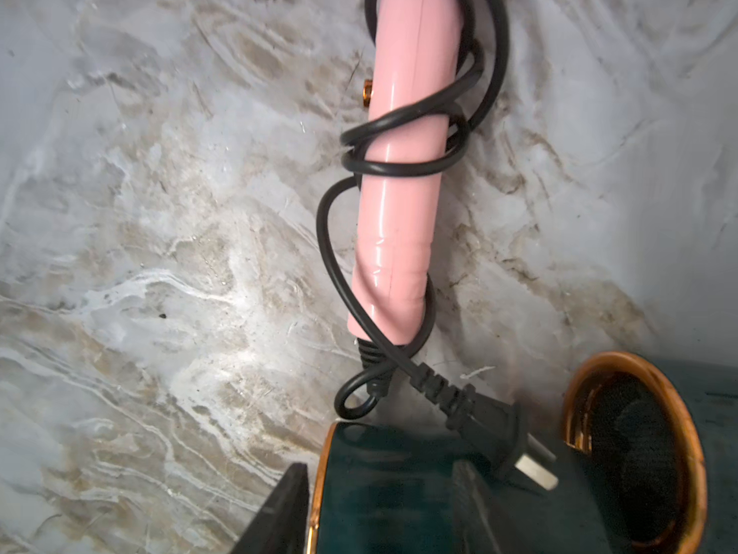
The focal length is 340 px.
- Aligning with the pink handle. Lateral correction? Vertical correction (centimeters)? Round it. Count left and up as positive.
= (-1, 12)
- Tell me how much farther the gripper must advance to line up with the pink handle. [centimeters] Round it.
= 10
